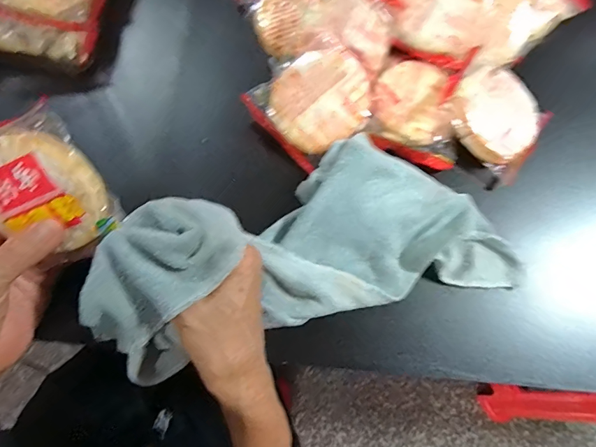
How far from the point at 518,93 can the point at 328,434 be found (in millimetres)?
872

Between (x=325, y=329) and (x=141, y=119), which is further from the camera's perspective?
(x=325, y=329)

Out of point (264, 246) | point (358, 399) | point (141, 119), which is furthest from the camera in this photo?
point (358, 399)

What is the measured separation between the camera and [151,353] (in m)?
0.29

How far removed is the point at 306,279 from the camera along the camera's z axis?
309mm

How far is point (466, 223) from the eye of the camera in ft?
1.06

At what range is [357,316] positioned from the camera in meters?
1.04

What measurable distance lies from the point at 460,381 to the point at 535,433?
0.22 meters

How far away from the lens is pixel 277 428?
0.27 m

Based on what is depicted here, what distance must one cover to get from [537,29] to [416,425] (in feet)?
3.00

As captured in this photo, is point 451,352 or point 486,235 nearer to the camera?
point 486,235

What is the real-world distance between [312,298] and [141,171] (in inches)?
9.10

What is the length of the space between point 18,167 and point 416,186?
272mm

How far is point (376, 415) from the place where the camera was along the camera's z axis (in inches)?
39.49

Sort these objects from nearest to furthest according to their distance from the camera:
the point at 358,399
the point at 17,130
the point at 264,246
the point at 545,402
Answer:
the point at 17,130 → the point at 264,246 → the point at 545,402 → the point at 358,399

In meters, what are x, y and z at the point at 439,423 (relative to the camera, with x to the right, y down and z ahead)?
(0.347, 0.490, 1.021)

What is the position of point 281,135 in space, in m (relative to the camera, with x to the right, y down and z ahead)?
(-0.014, -0.073, 0.345)

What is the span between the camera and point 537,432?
1048mm

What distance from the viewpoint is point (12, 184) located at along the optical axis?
0.23 meters

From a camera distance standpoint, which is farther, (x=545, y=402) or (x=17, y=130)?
(x=545, y=402)

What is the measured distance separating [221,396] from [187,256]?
0.09 meters

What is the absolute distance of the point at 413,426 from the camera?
101.0 cm

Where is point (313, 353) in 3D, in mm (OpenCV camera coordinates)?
(38, 319, 1020)
